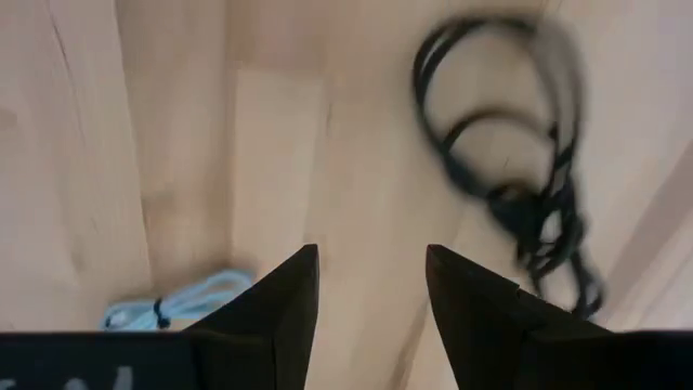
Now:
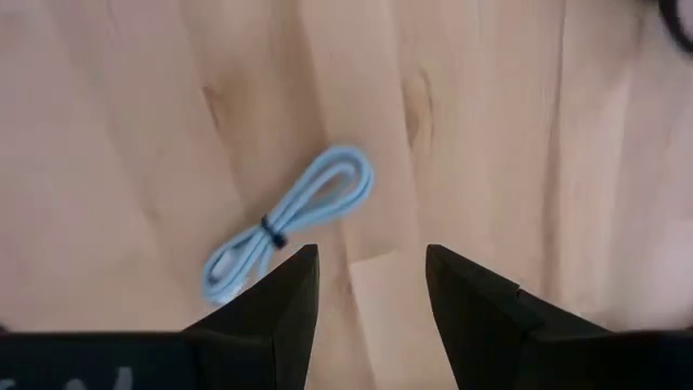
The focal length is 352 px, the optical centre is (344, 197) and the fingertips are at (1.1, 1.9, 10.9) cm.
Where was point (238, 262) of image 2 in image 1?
[129, 324]
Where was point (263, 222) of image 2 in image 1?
[156, 306]
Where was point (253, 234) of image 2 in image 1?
[146, 310]
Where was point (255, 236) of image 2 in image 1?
[146, 312]
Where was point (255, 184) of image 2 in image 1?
[165, 271]
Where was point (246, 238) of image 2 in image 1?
[140, 310]
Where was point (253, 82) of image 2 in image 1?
[181, 206]
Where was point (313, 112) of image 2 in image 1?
[223, 238]
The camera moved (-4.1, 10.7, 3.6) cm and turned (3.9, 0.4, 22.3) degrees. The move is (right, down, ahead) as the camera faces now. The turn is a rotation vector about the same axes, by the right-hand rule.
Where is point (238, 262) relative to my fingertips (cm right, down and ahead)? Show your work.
In image 1: (129, 324)
Lens distortion: small
With the camera's turn undone = (129, 324) rotated by (-3.9, -0.4, -22.3) degrees = (190, 428)
Parallax in y = 428 - 262 = 166 px
Pixels from centre = 428 - 197 = 231 px
Depth = (focal length * move down - pixels from centre * move ahead) / parallax = (352 * 10.7 - 231 * 3.6) / 166 = (3766.4 - 831.6) / 166 = 2934.8 / 166 = 17.7 cm
Right of the camera = (x - centre x) * depth / focal length = (238 - 344) * 17.7 / 352 = -5.3 cm
Down from the camera = (y - centre y) * depth / focal length = (262 - 197) * 17.7 / 352 = 3.3 cm
Offset = (right, down, depth) - fingertips = (-5.3, 3.3, 17.7) - (1.1, 1.9, 10.9) = (-6.4, 1.4, 6.8) cm
Between the fingers? no
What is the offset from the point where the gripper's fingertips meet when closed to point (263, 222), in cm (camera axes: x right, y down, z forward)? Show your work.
In image 1: (156, 306)
Lens distortion: small
With the camera's turn undone = (156, 306) rotated by (-3.9, -0.4, -22.3) degrees = (209, 399)
Parallax in y = 399 - 222 = 177 px
Pixels from centre = 399 - 197 = 202 px
Depth = (focal length * move down - pixels from centre * move ahead) / parallax = (352 * 10.7 - 202 * 3.6) / 177 = (3766.4 - 727.2) / 177 = 3039.2 / 177 = 17.2 cm
Right of the camera = (x - centre x) * depth / focal length = (263 - 344) * 17.2 / 352 = -4.0 cm
Down from the camera = (y - centre y) * depth / focal length = (222 - 197) * 17.2 / 352 = 1.2 cm
Offset = (right, down, depth) - fingertips = (-4.0, 1.2, 17.2) - (1.1, 1.9, 10.9) = (-5.1, -0.7, 6.3) cm
Between the fingers? no
